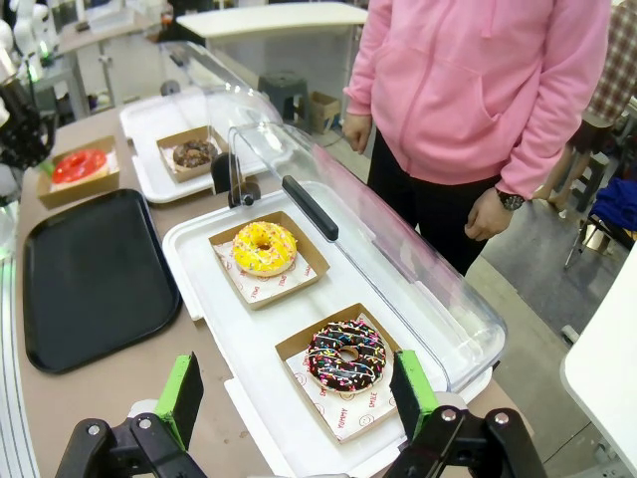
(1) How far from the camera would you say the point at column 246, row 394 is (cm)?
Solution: approx. 37.9 centimeters
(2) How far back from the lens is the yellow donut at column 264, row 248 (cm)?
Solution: approx. 53.4 centimeters
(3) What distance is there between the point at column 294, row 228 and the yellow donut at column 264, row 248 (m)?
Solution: approx. 0.060 meters
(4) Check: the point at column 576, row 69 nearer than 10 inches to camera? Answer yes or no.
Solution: no
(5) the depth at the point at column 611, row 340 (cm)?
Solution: approx. 47.2 centimeters
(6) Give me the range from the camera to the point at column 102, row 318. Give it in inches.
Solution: approx. 17.8 inches
